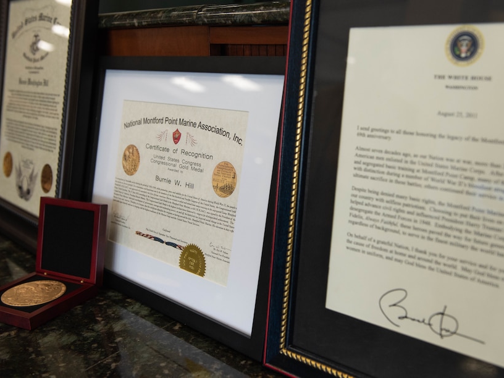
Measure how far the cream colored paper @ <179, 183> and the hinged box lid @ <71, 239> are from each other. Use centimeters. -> Roughly 17.1 cm.
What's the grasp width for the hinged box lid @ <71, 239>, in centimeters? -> Probably around 10.7 cm.
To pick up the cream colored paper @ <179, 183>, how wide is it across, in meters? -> Maybe 0.195 m.
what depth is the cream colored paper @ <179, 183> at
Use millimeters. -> 718 mm, roughly.
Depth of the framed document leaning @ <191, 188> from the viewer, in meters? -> Depth: 0.703 m.
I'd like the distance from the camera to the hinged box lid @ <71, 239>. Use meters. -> 0.769 m from the camera.
